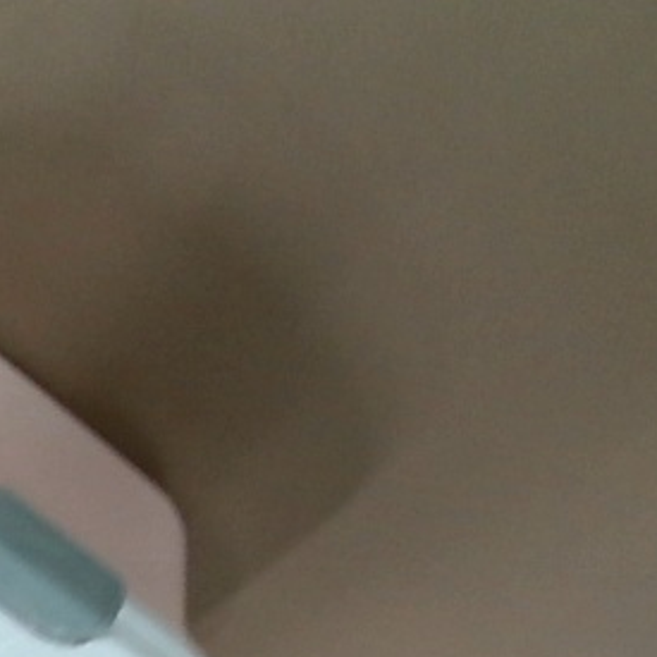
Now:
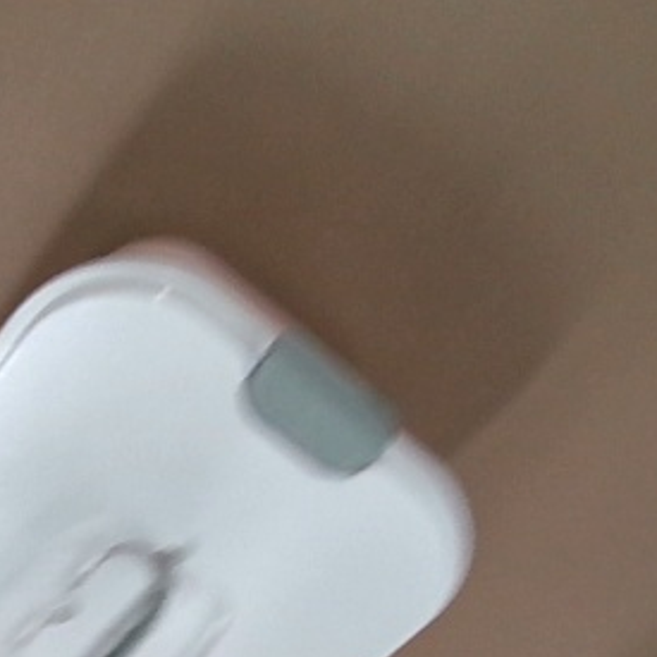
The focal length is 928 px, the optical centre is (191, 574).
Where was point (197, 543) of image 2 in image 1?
out of view
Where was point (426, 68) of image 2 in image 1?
[231, 165]
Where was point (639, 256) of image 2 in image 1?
[468, 387]
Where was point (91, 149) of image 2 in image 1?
out of view
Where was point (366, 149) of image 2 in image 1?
[167, 245]
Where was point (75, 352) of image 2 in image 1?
out of view
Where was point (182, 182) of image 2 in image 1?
out of view
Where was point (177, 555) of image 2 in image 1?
out of view
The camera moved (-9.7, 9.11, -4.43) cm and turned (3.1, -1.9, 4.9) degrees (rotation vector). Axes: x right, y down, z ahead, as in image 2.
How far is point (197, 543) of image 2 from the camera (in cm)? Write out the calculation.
Match in image 1: out of view, so can't triangulate
Depth by eye ≈ 42.5 cm
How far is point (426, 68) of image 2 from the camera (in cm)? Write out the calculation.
Match in image 1: (231, 165)
Lens distortion: too large to triangulate
Depth by eye ≈ 44.2 cm
